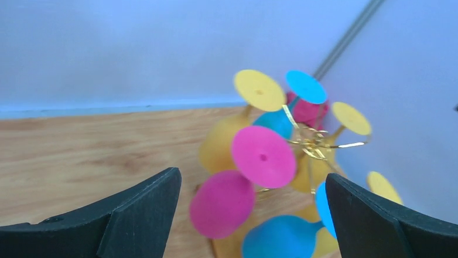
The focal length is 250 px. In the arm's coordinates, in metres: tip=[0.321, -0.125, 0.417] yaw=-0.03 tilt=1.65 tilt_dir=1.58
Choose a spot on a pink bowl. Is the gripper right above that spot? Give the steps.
Pink bowl: at (223, 202)
Where the gripper would land: below the picture
Error right in the picture ≈ 0.030 m
Error up in the picture ≈ 0.075 m
Picture right, in the arm's axes = (cos(yaw), sin(yaw)) = (cos(-0.03), sin(-0.03)) = (1.000, -0.030)
Picture up, in the arm's axes = (-sin(yaw), cos(yaw)) = (0.030, 1.000)
Move = error right × picture right + error up × picture up = 0.030 × (1.000, -0.030) + 0.075 × (0.030, 1.000) = (0.032, 0.074) m
New position = tip + move = (0.321, -0.125) + (0.032, 0.074) = (0.353, -0.051) m
Length of the move = √(0.032² + 0.074²) = 0.081 m
Lined up (within 0.02 m)? 0.081 ≥ 0.02, so no
